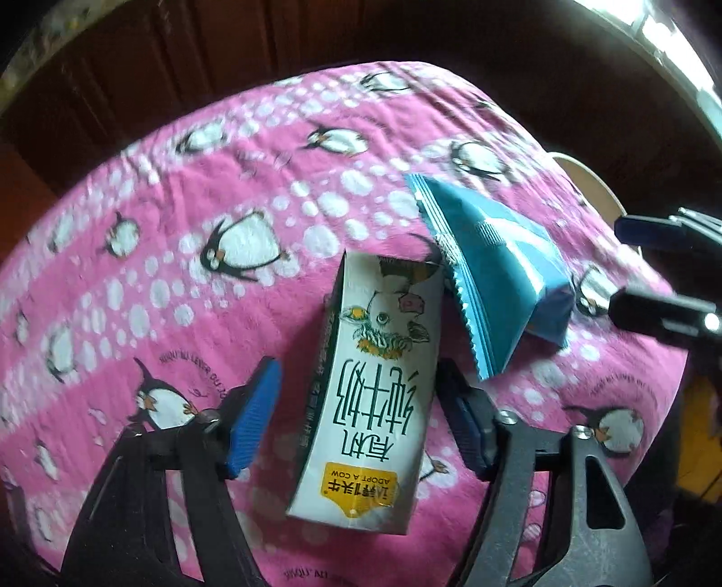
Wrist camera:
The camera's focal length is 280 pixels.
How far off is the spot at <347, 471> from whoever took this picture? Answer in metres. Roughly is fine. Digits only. 0.08
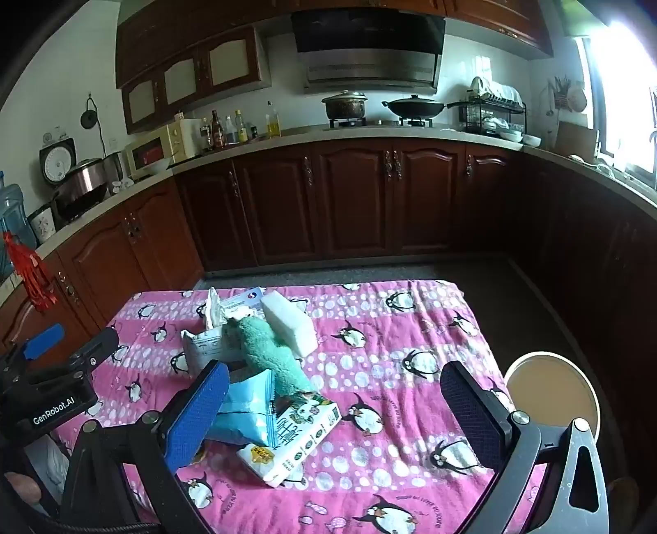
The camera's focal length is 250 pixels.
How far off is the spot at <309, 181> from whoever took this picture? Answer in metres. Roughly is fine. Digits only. 1.18
